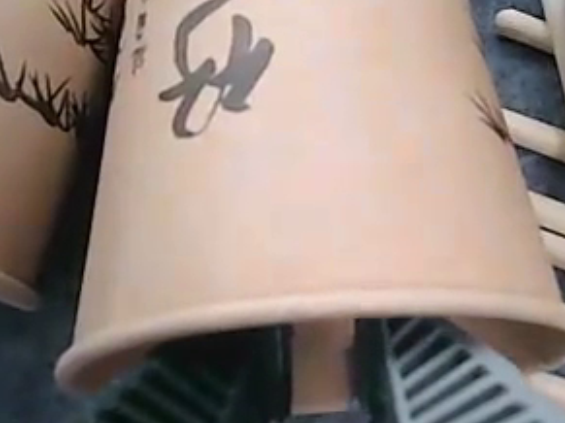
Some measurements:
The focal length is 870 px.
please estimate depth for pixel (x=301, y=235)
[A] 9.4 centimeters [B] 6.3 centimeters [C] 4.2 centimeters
[A]
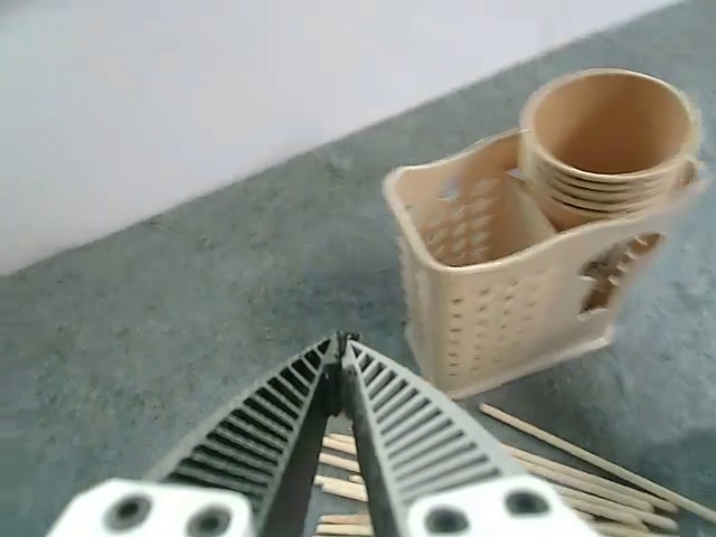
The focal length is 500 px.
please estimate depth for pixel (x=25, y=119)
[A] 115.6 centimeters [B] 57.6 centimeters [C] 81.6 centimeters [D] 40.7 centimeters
[D]
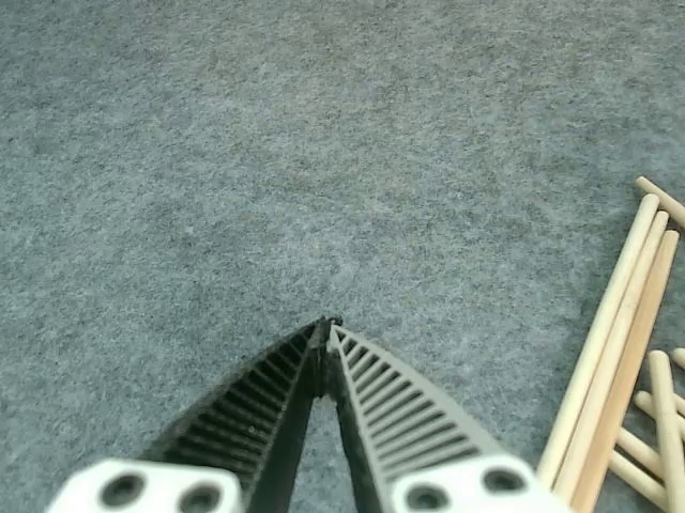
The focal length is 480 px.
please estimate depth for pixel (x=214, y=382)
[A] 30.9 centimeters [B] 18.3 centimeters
[B]
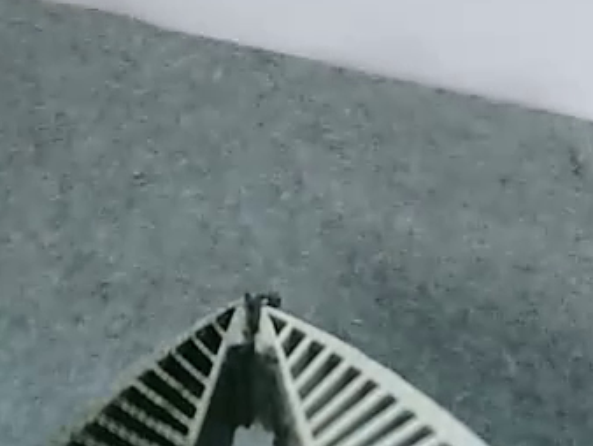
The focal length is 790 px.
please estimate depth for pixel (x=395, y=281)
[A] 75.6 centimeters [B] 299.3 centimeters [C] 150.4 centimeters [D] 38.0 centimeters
[D]
